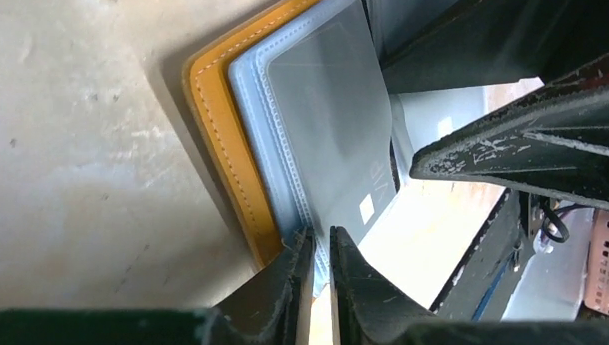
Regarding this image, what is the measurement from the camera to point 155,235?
0.374 ft

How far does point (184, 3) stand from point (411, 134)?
0.11 m

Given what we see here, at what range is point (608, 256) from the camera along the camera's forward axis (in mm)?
773

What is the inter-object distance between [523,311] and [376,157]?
39.5 centimetres

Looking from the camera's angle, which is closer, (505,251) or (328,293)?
(328,293)

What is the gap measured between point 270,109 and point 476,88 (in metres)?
0.15

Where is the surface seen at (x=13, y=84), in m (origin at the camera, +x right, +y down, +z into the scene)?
(-0.056, -0.017, 0.085)

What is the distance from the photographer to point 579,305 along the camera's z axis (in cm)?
84.3

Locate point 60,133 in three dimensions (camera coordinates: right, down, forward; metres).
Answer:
(-0.052, -0.008, 0.093)

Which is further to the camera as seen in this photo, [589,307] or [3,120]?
[589,307]

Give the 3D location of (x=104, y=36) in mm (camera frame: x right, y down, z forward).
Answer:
(-44, -30, 96)

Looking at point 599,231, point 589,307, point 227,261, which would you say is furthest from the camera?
point 589,307

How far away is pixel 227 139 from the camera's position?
118 mm

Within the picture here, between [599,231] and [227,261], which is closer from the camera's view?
[227,261]

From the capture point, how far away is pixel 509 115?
0.13 meters

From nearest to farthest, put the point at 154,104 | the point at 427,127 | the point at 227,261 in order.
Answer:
the point at 154,104, the point at 227,261, the point at 427,127

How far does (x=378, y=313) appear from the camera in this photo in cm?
7.7

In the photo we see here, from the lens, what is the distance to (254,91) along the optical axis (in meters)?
0.12

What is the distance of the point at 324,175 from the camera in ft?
0.48

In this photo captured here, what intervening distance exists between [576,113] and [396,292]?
86 mm

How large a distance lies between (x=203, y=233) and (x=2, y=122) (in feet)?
0.19

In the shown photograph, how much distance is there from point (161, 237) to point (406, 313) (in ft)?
0.23

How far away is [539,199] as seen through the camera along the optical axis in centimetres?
39.4
